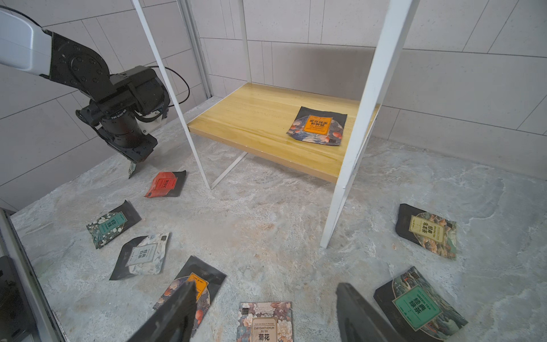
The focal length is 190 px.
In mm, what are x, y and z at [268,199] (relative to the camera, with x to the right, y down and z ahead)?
(8, 39, 433)

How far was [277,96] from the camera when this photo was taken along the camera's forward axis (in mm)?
400

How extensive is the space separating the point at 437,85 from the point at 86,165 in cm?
100.1

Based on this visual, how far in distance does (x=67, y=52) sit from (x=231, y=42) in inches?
20.80

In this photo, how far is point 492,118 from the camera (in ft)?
1.349

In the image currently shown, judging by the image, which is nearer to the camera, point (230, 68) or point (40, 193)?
point (40, 193)

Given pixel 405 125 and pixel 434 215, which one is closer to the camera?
pixel 434 215

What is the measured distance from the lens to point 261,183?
0.470 meters

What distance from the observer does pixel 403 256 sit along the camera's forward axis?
32.2 cm

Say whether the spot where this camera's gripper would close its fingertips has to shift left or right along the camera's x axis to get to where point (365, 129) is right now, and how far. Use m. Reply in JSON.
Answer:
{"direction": "right", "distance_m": 0.092}

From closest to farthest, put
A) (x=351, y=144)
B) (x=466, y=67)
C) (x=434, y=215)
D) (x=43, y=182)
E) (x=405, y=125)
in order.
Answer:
(x=351, y=144)
(x=434, y=215)
(x=466, y=67)
(x=405, y=125)
(x=43, y=182)

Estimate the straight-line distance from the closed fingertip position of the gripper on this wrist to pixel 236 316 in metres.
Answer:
0.241

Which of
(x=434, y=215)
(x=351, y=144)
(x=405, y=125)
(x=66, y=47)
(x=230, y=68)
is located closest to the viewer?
(x=351, y=144)

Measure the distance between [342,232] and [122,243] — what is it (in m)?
0.443

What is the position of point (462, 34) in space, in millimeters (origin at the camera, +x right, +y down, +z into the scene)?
(380, -264, 369)

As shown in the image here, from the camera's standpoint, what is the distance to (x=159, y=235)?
39.5cm

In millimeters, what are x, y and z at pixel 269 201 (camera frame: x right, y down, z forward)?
(9, 42, 431)

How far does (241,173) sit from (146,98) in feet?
0.826

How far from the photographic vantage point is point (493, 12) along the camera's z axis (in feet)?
1.100

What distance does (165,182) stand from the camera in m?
0.499

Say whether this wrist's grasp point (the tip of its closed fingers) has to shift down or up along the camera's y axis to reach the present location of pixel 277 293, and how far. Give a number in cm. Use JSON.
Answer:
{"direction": "down", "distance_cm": 11.5}

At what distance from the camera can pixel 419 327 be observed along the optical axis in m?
0.256

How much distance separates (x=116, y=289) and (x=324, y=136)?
0.424 meters

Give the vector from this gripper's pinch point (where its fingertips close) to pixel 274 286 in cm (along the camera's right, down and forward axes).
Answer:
(1.5, 10.8, 21.7)

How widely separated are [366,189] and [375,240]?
118 mm

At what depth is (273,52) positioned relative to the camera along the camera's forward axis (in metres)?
0.616

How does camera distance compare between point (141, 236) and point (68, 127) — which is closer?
point (141, 236)
